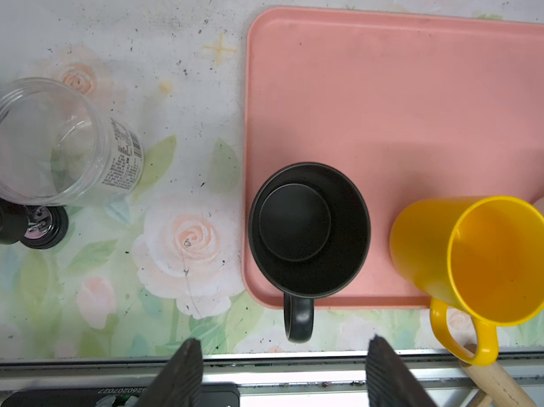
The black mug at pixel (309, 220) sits 19.0 centimeters from the gripper's fingertips.
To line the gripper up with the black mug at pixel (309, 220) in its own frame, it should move 2.1 centimeters to the right and 6.6 centimeters down.
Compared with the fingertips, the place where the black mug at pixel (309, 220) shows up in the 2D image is higher.
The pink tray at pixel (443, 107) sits 29.8 centimeters from the gripper's fingertips.
